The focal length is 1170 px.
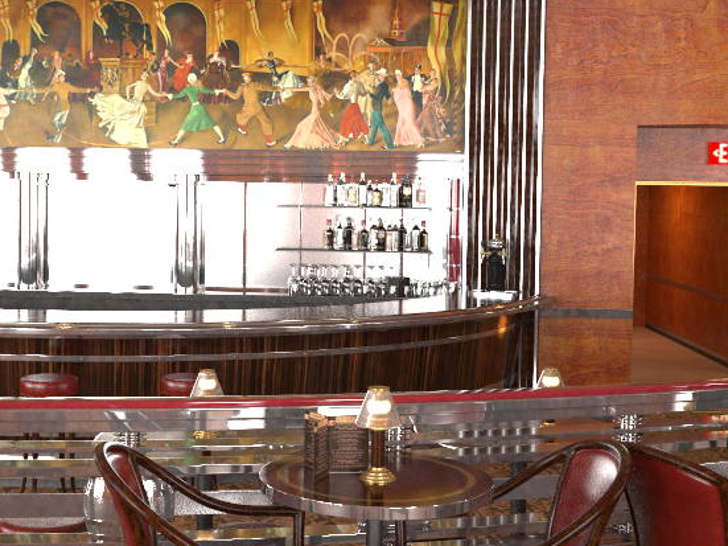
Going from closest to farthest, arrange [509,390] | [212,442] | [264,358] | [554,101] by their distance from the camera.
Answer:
[212,442] < [509,390] < [264,358] < [554,101]

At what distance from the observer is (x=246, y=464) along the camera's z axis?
11.5ft

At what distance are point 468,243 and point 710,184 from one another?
2163mm

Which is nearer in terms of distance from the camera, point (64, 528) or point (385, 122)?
point (64, 528)

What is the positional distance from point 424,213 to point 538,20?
190 cm

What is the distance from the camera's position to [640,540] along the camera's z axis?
3480mm

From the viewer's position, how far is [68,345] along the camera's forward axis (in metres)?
7.30

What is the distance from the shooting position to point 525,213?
9.90 m

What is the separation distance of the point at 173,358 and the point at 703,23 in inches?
202

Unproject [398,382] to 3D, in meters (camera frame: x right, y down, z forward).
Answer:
(0.24, 0.77, 8.33)

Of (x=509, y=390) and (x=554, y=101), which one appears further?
(x=554, y=101)

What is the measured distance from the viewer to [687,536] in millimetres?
3273

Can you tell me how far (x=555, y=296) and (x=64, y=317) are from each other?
432 cm

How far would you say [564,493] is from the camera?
11.4 feet

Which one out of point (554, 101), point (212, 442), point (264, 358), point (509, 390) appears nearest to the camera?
point (212, 442)

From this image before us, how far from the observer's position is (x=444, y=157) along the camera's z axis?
33.1 ft

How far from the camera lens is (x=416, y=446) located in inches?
328

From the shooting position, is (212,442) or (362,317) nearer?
(212,442)

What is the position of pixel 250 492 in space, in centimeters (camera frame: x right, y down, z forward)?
(-35, 66, 356)

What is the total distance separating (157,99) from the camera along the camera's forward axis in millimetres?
10089

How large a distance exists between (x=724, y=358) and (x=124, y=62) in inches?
290

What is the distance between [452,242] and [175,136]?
2.58 metres

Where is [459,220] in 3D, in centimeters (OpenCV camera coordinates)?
(81, -46, 1018)
